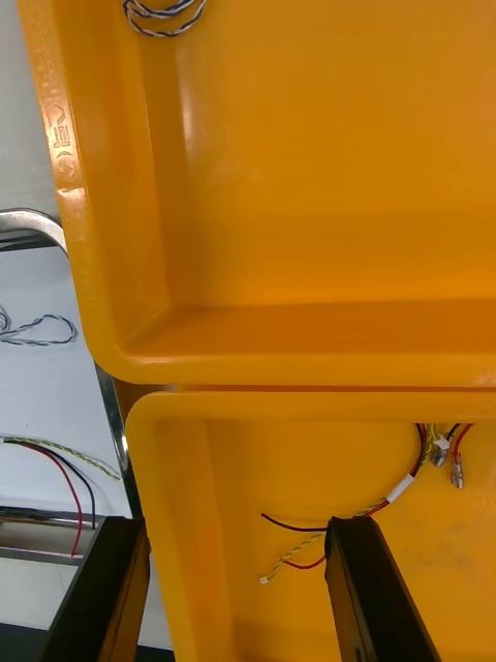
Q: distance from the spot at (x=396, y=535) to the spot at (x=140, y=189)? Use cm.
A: 27.2cm.
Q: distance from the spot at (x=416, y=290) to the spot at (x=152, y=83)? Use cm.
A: 17.8cm.
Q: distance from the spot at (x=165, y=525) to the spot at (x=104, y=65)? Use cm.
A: 23.4cm.
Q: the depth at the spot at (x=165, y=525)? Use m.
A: 0.225m.
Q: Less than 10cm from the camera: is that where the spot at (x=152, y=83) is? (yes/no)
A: No.
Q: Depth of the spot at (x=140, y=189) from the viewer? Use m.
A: 0.217m.
